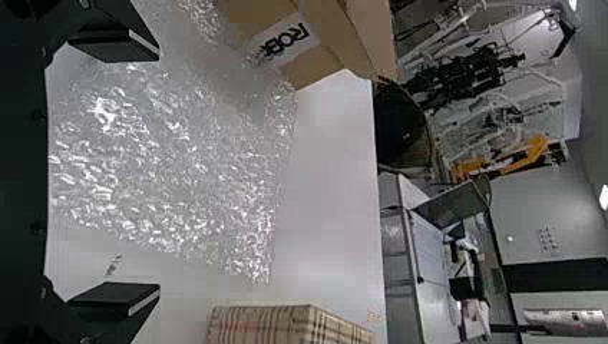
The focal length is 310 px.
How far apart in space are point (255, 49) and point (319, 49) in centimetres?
8.1

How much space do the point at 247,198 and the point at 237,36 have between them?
0.21m

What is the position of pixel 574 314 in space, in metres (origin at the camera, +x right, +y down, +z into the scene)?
(6.305, 3.429, 7.357)

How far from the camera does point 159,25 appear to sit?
294mm

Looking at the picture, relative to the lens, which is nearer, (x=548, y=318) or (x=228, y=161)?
(x=228, y=161)

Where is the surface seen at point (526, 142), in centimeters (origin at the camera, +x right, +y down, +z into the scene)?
(377.5, -48.5, 534.8)

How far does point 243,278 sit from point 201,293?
4.9cm

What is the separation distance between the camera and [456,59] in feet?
9.10

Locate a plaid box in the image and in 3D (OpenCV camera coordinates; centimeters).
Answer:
[266, 326], at (-3.1, 11.1, 22.2)

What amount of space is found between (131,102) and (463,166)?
6783 millimetres

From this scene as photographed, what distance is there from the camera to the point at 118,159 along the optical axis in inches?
9.13

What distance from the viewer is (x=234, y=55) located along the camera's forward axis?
0.37 m

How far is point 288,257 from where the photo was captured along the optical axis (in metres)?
0.37

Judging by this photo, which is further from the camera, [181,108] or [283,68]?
[283,68]

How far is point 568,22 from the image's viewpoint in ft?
8.03

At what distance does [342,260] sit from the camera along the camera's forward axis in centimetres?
46.4

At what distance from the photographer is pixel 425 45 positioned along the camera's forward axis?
339.9 cm

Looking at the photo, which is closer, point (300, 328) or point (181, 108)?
point (300, 328)

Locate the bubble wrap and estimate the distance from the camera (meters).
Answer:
(178, 156), 0.275 meters
